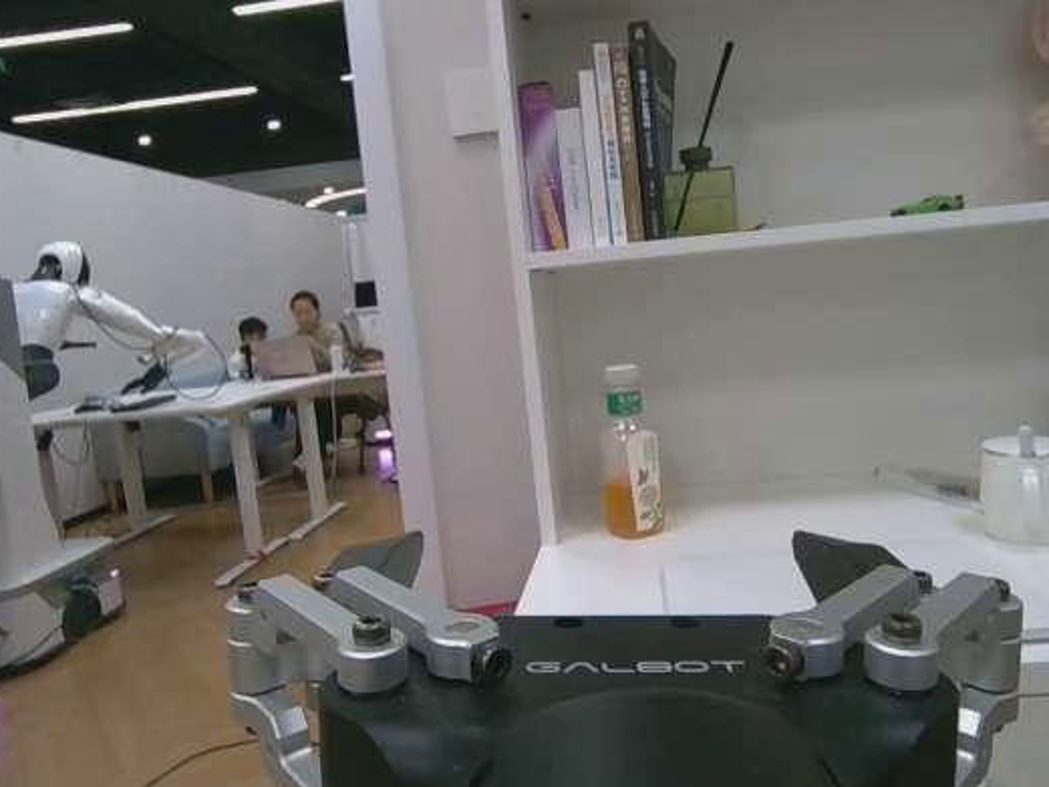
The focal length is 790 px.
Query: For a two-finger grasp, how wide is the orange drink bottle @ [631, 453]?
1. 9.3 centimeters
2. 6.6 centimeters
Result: 2.
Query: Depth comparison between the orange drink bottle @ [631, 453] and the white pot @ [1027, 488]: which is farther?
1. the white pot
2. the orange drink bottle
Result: 2.
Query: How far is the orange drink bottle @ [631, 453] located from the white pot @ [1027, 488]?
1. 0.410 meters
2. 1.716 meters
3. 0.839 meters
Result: 1.
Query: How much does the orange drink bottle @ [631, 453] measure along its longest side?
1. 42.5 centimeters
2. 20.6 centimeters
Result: 2.
